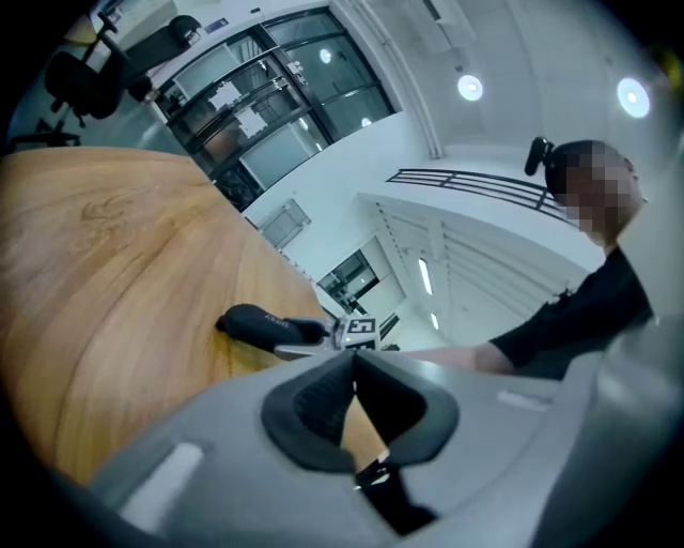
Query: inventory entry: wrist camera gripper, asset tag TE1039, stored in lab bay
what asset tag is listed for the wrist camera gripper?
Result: TE1039
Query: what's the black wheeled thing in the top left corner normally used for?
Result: sitting on at a desk
Query: How far away does the spot at pixel <490, 270> sit from the point where this was shot? No need to be exact. Reply in plain English.
Result: About 6 ft.
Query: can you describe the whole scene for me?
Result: a fisheye view, tilted sideways, shows a wood-grain table in a bright white indoor space with glass panels, ceiling lights and a railing. a person in a dark short-sleeved top is on the right with their face pixelated, and a gripper-like device with a black and white marker sits near the middle. grey and black gripper parts fill the bottom of the frame.
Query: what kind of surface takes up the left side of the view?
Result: a wooden tabletop
